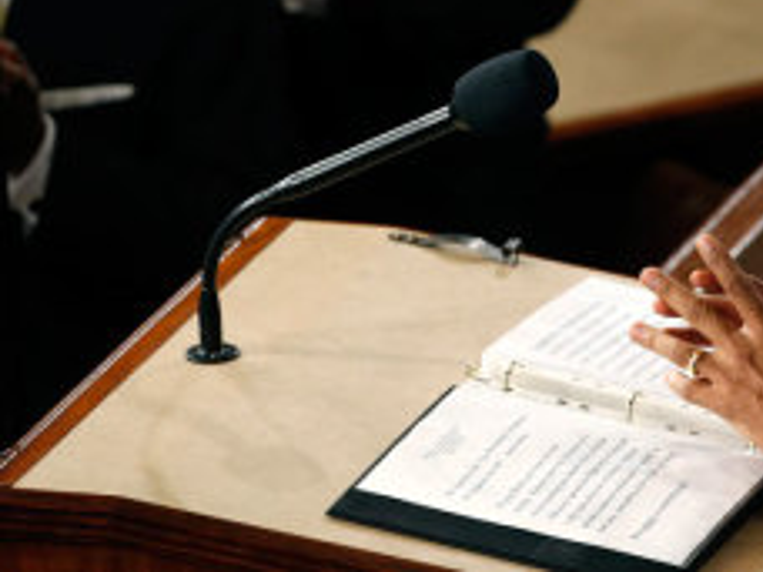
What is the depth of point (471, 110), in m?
11.185
